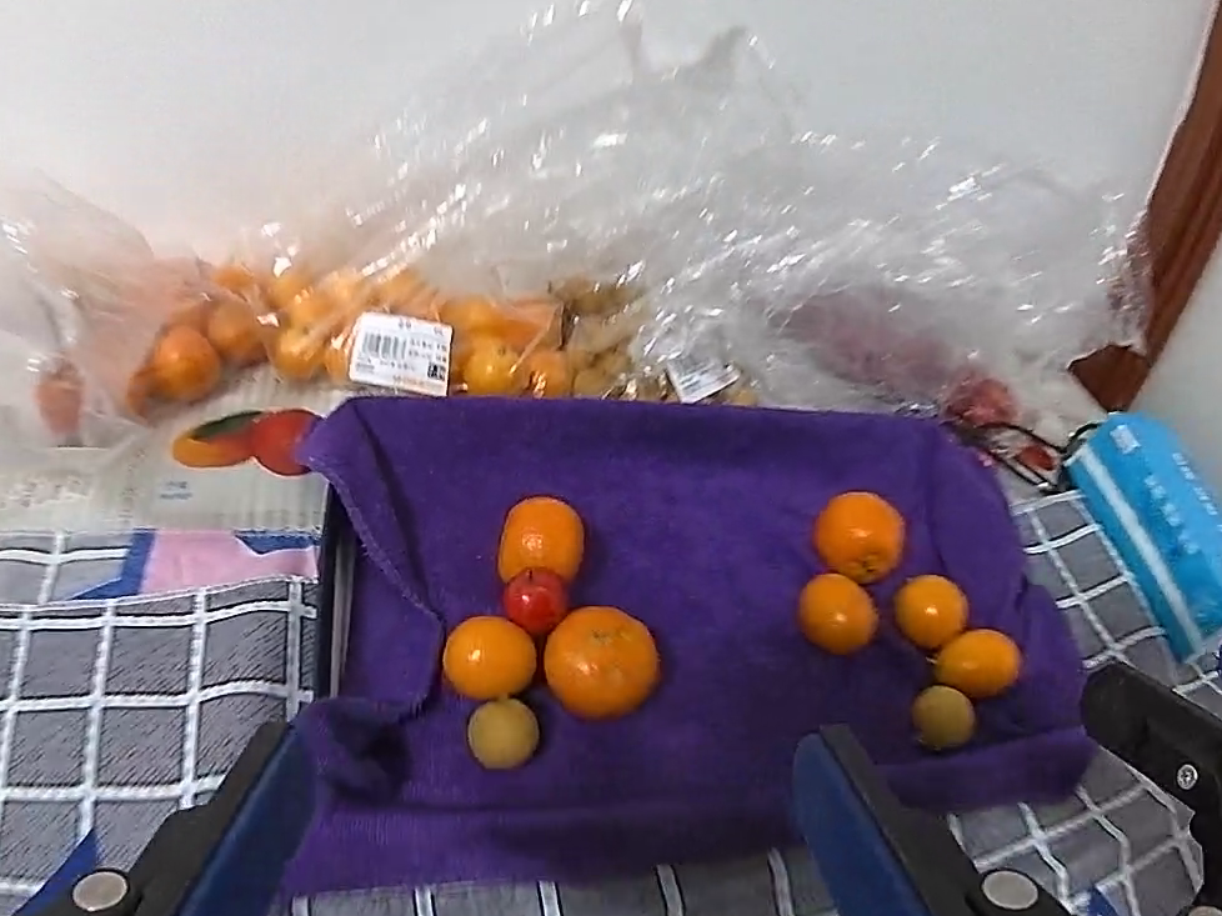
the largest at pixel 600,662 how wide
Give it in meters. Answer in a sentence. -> Edge to edge, the largest at pixel 600,662 spans 0.042 m.
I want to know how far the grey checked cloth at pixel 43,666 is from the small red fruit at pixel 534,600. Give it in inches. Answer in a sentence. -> The distance of the grey checked cloth at pixel 43,666 from the small red fruit at pixel 534,600 is about 8.1 in.
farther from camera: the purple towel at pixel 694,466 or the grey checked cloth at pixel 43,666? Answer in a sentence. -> Of the two, the purple towel at pixel 694,466 and the grey checked cloth at pixel 43,666, the farther is the purple towel.
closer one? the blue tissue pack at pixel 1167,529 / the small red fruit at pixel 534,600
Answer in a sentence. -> Of the blue tissue pack at pixel 1167,529 and the small red fruit at pixel 534,600, the camera is closer to the small red fruit.
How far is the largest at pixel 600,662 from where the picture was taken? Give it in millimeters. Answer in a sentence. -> From the viewpoint of this photo, the largest at pixel 600,662 is 269 mm away.
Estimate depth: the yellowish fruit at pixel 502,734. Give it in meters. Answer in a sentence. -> From the lens, the yellowish fruit at pixel 502,734 is about 0.257 m away.
